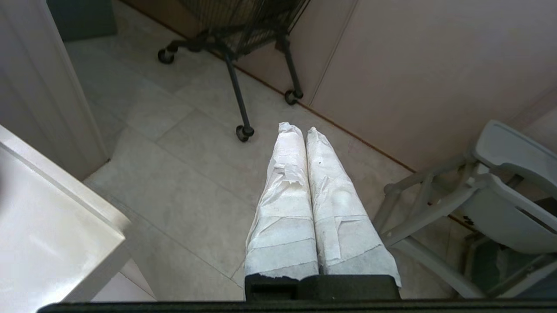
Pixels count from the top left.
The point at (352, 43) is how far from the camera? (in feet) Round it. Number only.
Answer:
5
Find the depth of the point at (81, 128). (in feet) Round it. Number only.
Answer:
4
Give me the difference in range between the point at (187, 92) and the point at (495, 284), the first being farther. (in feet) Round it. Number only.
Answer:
2
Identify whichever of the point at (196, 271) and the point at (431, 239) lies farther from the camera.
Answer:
point at (431, 239)
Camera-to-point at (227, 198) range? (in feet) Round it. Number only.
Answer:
5
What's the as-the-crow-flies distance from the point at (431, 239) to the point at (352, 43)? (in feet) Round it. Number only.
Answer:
4
